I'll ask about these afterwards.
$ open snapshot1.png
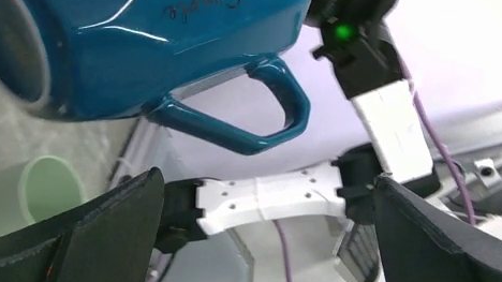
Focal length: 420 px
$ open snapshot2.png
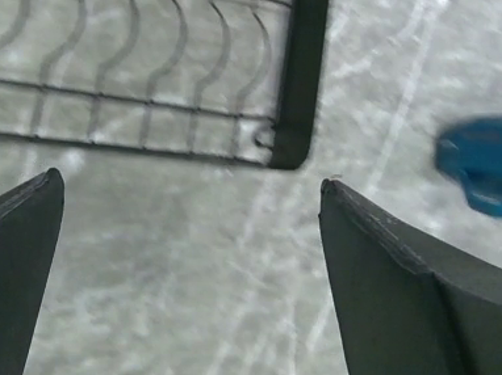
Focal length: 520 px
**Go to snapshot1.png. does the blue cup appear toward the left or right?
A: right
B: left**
B

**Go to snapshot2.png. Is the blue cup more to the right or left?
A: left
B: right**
B

